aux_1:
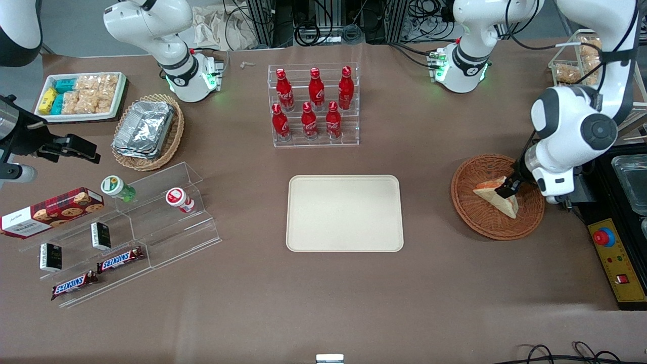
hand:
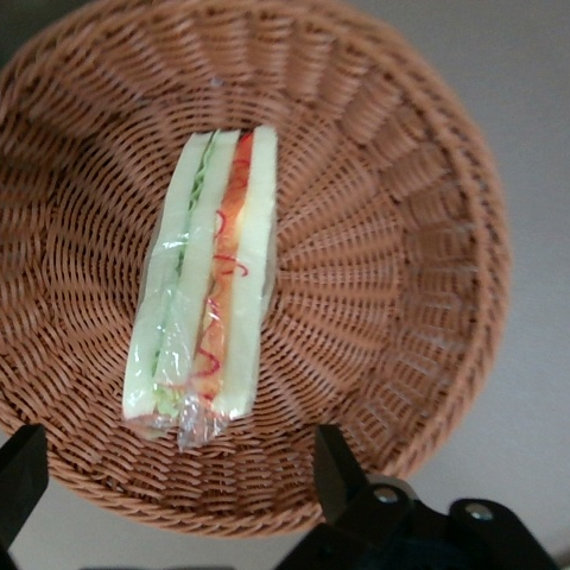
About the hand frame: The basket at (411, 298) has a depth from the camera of 264 mm.
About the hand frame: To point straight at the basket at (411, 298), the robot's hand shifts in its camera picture up.
